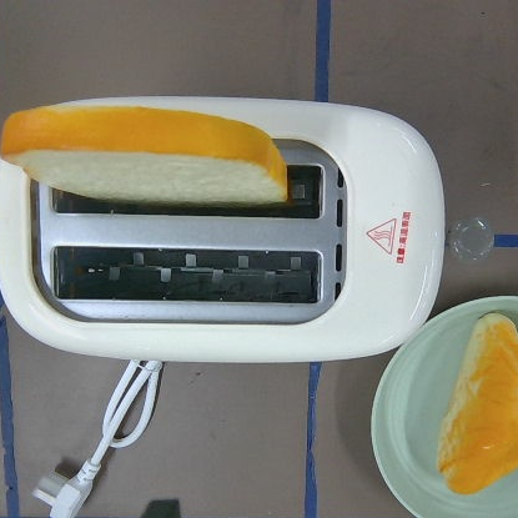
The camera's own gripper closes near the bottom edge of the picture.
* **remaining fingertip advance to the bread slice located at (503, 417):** 10.1in
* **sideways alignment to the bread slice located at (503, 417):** 5.0in to the right
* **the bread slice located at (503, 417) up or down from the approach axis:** down
